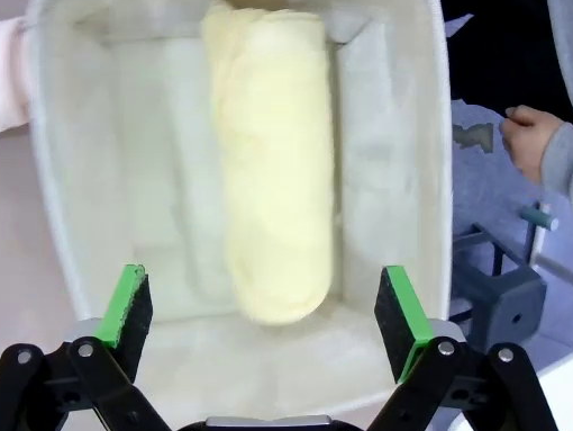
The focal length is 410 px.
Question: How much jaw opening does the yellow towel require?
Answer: 7.1 cm

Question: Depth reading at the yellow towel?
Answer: 23.9 cm

